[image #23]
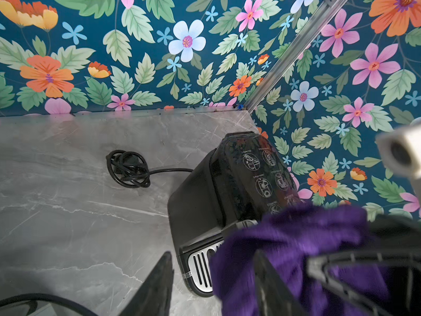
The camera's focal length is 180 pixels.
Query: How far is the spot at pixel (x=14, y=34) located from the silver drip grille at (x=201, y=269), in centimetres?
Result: 46.3
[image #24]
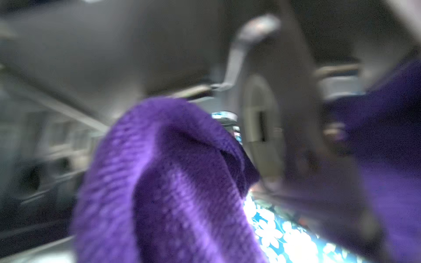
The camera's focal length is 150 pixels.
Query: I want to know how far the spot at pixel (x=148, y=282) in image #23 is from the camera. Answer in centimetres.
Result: 7.2
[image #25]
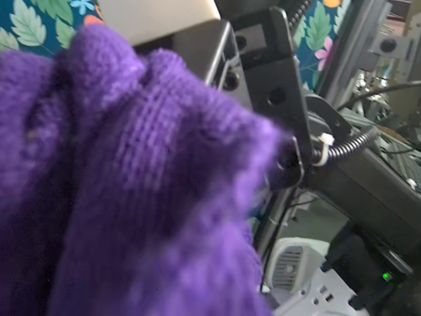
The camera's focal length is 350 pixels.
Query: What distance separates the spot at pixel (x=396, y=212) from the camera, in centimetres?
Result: 31.8
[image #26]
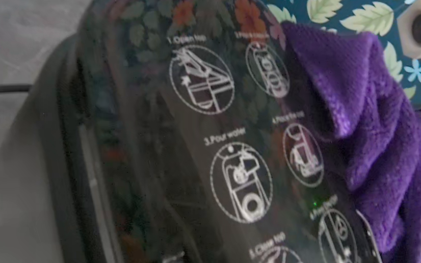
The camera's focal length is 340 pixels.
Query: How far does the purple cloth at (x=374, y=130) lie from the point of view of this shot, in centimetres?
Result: 12.9
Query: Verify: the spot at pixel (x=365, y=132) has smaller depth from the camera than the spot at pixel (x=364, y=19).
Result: Yes
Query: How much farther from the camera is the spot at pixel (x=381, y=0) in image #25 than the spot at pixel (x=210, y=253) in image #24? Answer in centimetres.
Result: 56.3
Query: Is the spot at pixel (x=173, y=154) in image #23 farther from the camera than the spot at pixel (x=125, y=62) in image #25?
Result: Yes
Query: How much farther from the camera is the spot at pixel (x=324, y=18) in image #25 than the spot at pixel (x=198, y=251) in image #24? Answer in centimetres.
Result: 56.6
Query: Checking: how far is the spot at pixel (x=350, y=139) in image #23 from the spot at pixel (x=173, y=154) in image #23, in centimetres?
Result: 49.5
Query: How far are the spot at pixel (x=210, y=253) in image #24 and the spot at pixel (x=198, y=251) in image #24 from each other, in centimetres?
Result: 0.5
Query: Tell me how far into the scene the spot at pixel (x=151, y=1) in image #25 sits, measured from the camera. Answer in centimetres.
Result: 12.4
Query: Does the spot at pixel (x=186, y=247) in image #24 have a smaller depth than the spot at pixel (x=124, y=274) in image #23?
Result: Yes
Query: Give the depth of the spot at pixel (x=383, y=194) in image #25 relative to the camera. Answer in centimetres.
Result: 30.7
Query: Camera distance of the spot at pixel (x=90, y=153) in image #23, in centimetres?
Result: 37.5
